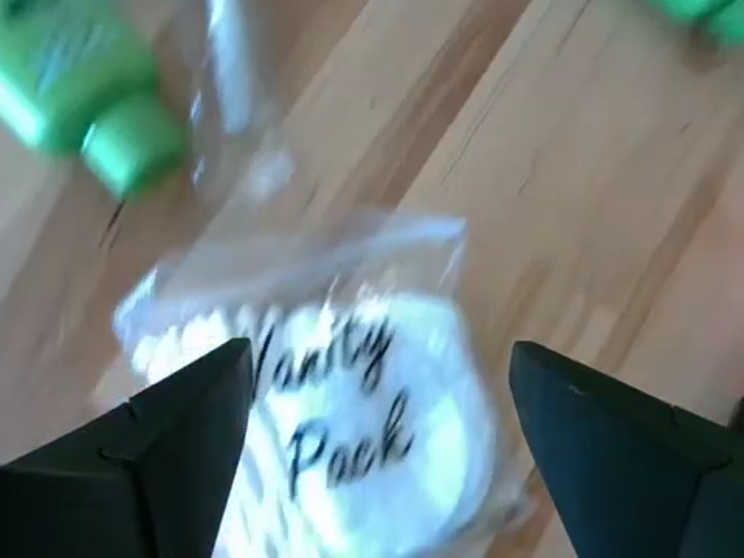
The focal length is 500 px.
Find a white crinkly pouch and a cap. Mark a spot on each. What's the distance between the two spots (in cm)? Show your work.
White crinkly pouch: at (371, 478), depth: about 12.7 cm
Cap: at (134, 144), depth: about 12.3 cm
Offset across the image: about 10.2 cm
Depth offset = 12.7 - 12.3 = 0.4 cm
Straight-line distance = sqrt(offset across the image^2 + depth offset^2) = sqrt(10.2^2 + 0.4^2) = 10.2 cm
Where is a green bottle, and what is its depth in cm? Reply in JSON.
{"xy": [55, 59], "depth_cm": 11.5}
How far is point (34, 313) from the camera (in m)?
0.134
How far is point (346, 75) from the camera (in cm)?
15.5
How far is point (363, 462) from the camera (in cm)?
12.7
